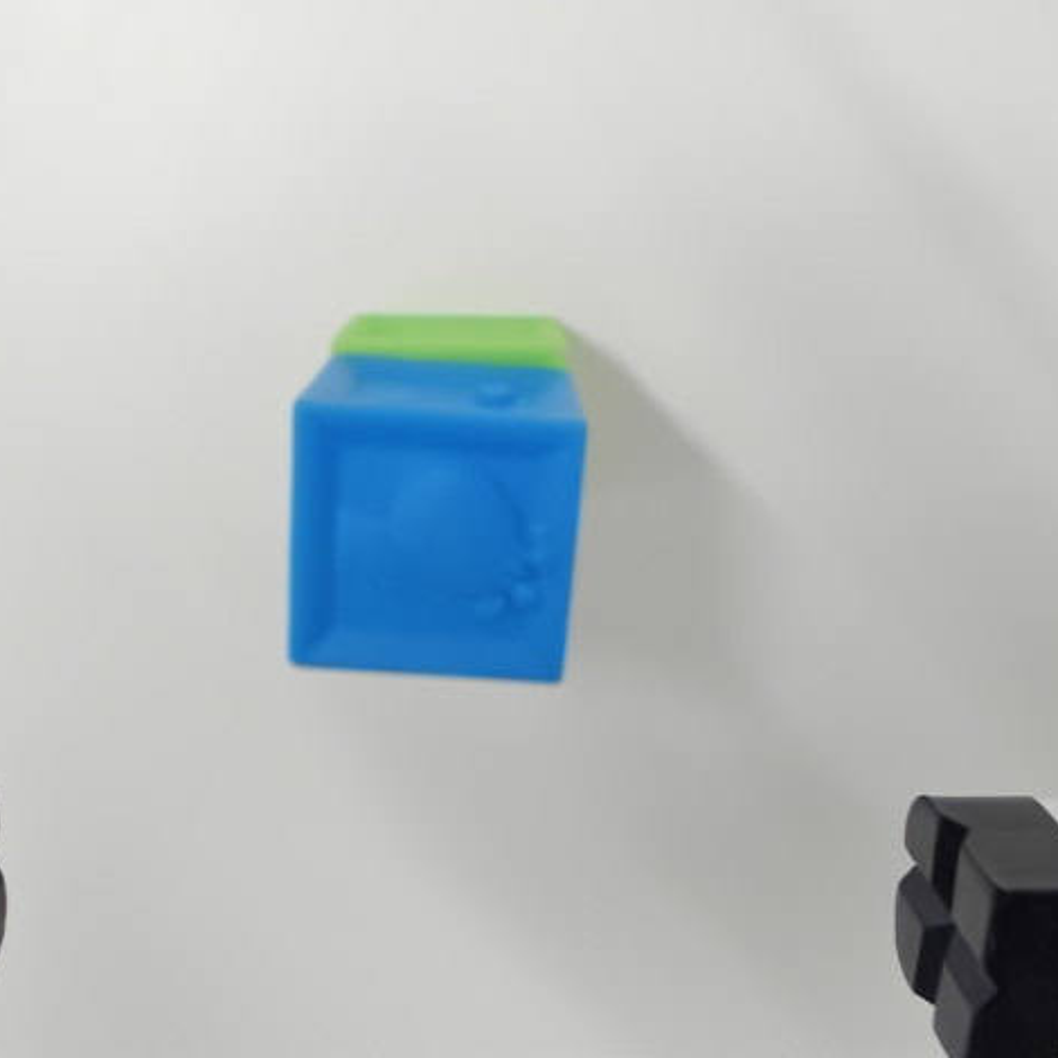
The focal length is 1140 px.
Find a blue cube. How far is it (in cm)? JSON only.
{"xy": [435, 471], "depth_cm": 21.1}
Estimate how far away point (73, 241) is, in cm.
29.8
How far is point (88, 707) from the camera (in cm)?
33.4
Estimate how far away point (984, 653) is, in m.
0.33
